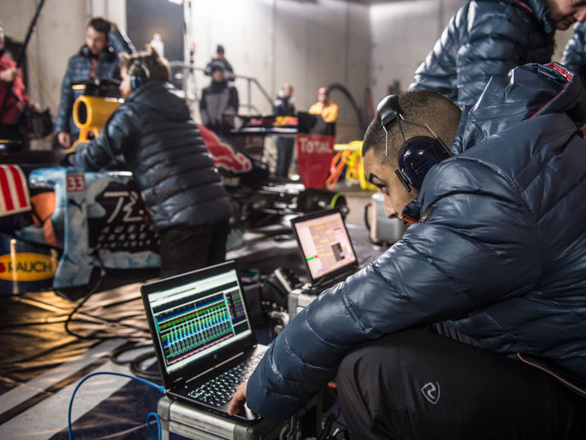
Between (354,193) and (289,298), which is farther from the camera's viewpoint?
(354,193)

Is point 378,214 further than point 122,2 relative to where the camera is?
No

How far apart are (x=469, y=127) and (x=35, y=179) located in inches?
101

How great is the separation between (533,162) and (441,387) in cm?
52

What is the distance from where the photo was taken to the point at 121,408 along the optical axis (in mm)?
2166

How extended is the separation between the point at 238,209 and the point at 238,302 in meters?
3.28

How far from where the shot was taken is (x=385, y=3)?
15393 millimetres

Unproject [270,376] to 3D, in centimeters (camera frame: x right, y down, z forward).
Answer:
(-5, 38, 120)

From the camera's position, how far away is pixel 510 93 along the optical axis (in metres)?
1.10

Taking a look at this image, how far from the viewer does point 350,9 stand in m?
15.1

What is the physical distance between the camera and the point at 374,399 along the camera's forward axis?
115 centimetres

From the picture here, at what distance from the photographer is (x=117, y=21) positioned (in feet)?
27.3

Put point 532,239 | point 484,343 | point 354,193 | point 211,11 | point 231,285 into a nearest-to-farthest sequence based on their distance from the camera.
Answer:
point 532,239 → point 484,343 → point 231,285 → point 354,193 → point 211,11

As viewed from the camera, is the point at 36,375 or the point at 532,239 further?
the point at 36,375

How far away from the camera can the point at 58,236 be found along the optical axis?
2.94m

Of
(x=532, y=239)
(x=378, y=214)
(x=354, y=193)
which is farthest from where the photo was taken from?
(x=354, y=193)

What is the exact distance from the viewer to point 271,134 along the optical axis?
206 inches

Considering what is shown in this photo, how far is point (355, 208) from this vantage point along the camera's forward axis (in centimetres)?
756

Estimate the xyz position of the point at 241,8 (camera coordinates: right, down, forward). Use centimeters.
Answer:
(-115, -476, 1125)

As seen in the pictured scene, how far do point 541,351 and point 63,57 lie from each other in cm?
837

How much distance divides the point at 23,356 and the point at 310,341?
2.23m

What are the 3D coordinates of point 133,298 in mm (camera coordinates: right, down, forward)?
(-1225, 600, 3843)

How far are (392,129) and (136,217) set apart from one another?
89.5 inches
